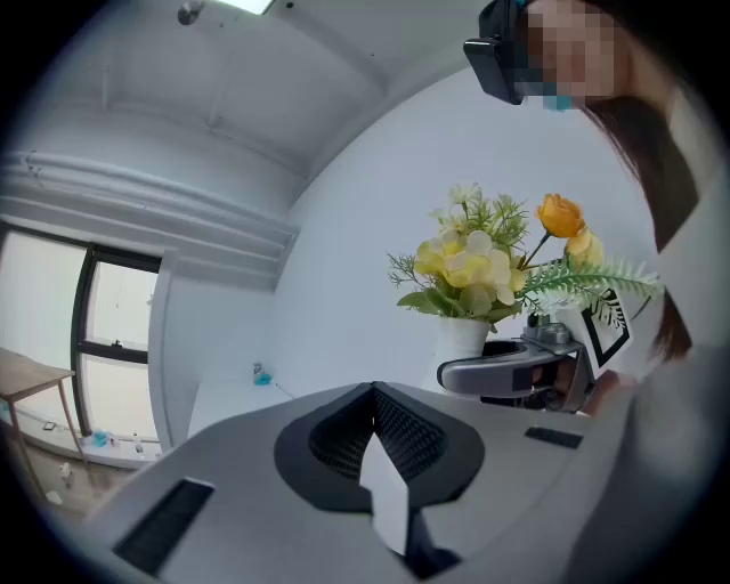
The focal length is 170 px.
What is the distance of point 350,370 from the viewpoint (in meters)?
0.719

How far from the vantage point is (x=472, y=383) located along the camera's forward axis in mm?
112

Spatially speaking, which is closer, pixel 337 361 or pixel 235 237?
pixel 337 361

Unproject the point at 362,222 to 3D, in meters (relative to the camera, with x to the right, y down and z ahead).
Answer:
(-0.027, -0.352, 0.798)

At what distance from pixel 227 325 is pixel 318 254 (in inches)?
37.84

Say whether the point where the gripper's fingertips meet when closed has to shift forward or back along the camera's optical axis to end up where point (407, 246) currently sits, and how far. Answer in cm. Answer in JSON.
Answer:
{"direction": "forward", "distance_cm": 50.3}

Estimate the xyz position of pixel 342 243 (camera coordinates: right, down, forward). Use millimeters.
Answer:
(-129, -270, 869)

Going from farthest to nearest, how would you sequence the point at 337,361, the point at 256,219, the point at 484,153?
the point at 256,219, the point at 337,361, the point at 484,153

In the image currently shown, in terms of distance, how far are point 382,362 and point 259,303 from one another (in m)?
1.226

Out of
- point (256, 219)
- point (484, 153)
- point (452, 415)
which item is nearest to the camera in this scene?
point (452, 415)

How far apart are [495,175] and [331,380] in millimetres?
1090

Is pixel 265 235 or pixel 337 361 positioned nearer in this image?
pixel 337 361

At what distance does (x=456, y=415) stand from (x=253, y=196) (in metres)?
1.782

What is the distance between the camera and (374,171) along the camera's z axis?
2.635 ft

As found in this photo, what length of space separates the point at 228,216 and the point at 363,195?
101.5 cm

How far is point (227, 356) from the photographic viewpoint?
1.116m

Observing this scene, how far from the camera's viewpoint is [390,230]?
26.68 inches

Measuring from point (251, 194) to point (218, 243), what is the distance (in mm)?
506

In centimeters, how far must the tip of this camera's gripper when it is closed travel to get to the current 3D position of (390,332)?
51.4

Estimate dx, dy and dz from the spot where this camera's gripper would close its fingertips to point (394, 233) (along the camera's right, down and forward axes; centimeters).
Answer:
(9.8, -30.3, 55.4)

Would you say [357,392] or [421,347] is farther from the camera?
[421,347]

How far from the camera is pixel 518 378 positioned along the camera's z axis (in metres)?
0.099

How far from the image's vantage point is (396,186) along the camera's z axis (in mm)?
694

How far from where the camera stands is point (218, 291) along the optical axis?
1106 millimetres

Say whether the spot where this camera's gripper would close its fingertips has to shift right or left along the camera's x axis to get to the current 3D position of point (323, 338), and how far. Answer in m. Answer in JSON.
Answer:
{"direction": "left", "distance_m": 0.239}

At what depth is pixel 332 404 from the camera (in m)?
0.078

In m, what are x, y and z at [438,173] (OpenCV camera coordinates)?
(0.279, -0.480, 0.569)
